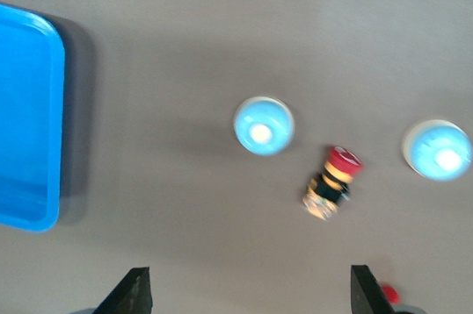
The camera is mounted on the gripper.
**Question:** I need to point straight at the blue tray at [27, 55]. How much left/right, how much up/down?
A) left 265 millimeters / down 139 millimeters B) right 265 millimeters / up 139 millimeters C) left 265 millimeters / up 139 millimeters D) right 265 millimeters / down 139 millimeters
**Answer:** C) left 265 millimeters / up 139 millimeters

**Question:** how far do I still have to push forward to be even with the blue tray
A) 238 millimeters B) 457 millimeters
**Answer:** A) 238 millimeters

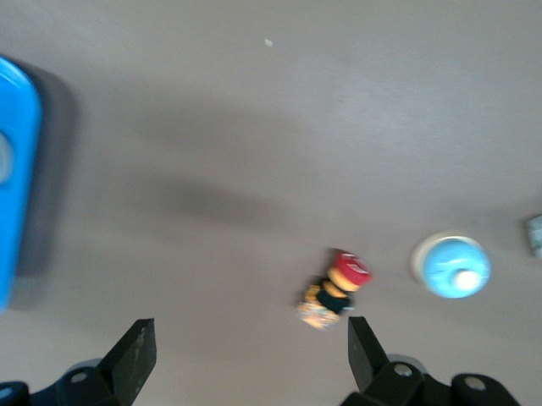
**Question:** I need to point straight at the blue tray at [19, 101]. How much left/right, how much up/down?
A) right 201 millimeters / down 133 millimeters B) left 201 millimeters / down 133 millimeters C) left 201 millimeters / up 133 millimeters D) right 201 millimeters / up 133 millimeters
**Answer:** C) left 201 millimeters / up 133 millimeters

**Question:** how far do I still have to push forward to be even with the blue tray
A) 339 millimeters B) 127 millimeters C) 208 millimeters D) 552 millimeters
**Answer:** B) 127 millimeters

